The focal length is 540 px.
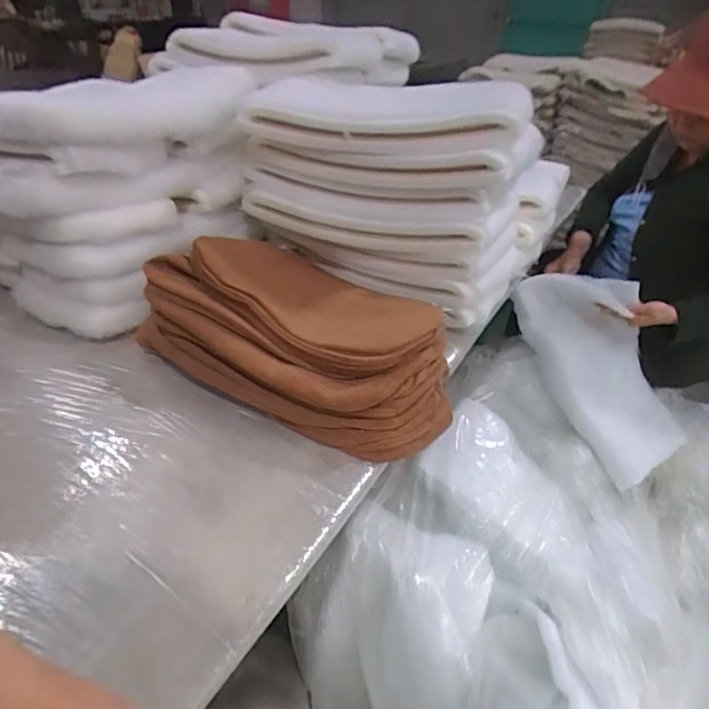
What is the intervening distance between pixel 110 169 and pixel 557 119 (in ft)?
6.571

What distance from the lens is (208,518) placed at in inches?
24.77

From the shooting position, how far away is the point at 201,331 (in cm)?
77.5

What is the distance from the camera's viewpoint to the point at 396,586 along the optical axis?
2.854ft

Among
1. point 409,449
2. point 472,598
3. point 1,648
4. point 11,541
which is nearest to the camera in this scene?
point 1,648

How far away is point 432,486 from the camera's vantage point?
97.5cm

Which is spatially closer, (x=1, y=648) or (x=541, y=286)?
(x=1, y=648)

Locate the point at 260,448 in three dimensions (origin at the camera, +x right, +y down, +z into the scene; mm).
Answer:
(-126, 126, 721)

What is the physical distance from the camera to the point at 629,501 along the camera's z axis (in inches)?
48.82

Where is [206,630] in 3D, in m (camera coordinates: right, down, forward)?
(-0.145, 0.270, 0.527)

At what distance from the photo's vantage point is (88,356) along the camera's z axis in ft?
2.885

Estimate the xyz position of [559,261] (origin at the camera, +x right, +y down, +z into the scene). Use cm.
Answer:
(53.2, -24.0, 139.6)

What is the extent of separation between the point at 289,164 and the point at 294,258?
0.180m

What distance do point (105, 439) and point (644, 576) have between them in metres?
1.025

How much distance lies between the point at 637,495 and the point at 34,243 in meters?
1.359

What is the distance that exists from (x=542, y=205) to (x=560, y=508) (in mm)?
600

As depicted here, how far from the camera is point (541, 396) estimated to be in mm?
1223

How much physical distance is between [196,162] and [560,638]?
0.971m

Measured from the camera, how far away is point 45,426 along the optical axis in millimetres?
742

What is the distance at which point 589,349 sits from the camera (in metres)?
1.320

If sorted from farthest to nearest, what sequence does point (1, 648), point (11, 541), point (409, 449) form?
point (409, 449), point (11, 541), point (1, 648)

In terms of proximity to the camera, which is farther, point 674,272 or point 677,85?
point 674,272
